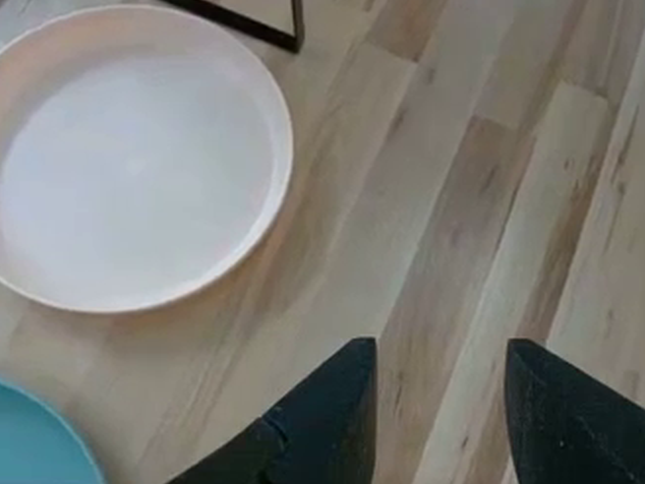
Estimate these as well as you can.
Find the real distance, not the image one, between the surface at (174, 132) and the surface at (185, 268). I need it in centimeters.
8.5 centimeters

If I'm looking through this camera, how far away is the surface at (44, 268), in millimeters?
359 millimeters

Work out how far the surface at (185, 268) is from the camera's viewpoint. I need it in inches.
14.2 inches

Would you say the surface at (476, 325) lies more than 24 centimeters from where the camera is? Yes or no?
Yes

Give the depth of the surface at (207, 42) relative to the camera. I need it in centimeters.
40.0 centimeters

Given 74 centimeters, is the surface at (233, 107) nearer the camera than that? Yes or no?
Yes

